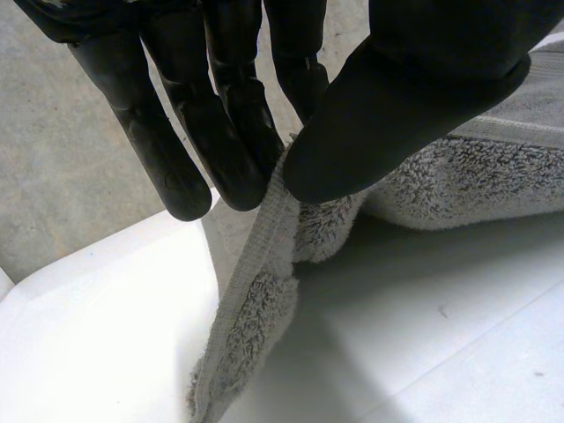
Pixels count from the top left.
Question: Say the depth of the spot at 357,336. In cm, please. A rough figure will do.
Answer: 19 centimeters

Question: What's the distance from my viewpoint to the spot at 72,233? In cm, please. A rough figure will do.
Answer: 59 centimeters

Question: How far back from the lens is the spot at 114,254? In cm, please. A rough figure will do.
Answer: 50 centimeters

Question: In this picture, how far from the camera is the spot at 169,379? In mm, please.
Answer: 223 millimeters

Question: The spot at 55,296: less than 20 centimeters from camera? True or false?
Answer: false

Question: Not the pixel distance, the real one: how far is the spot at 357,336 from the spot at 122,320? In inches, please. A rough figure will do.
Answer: 9 inches

